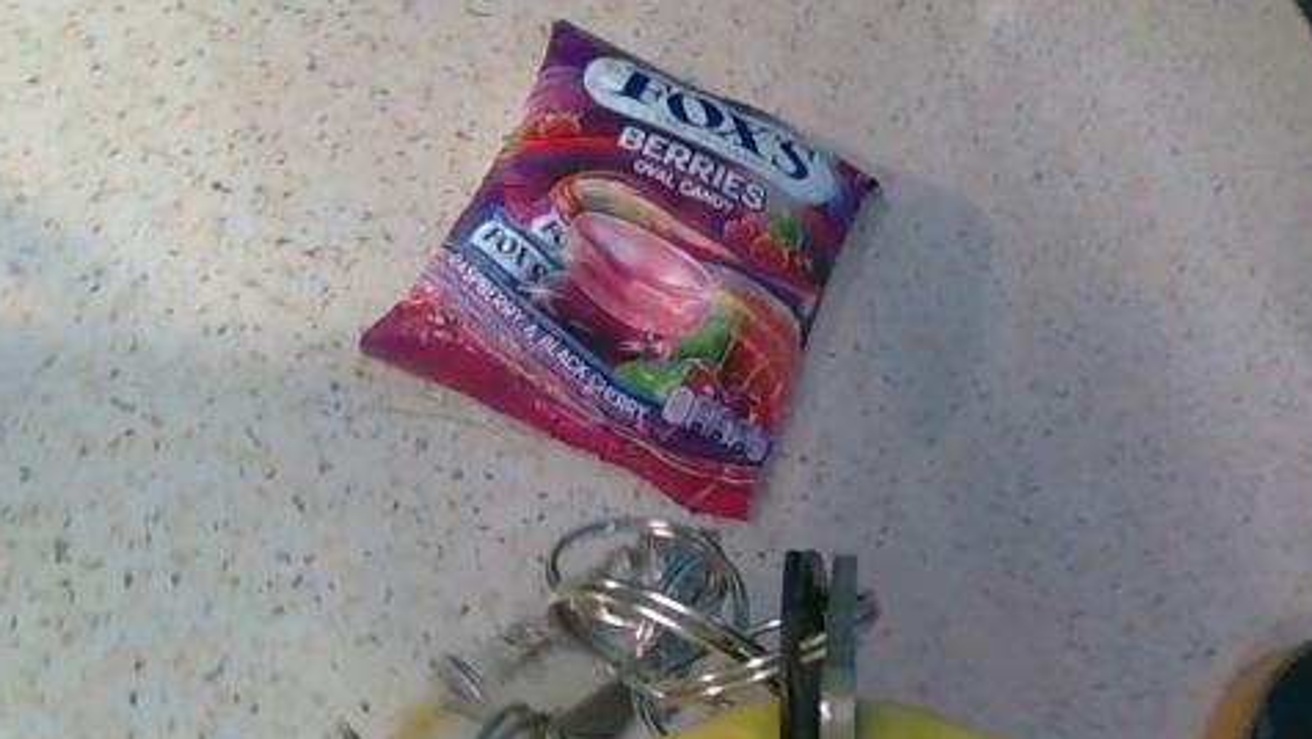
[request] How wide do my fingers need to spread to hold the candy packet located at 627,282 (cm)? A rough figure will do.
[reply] about 12 cm
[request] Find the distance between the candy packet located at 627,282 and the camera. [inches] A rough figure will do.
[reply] about 14 in
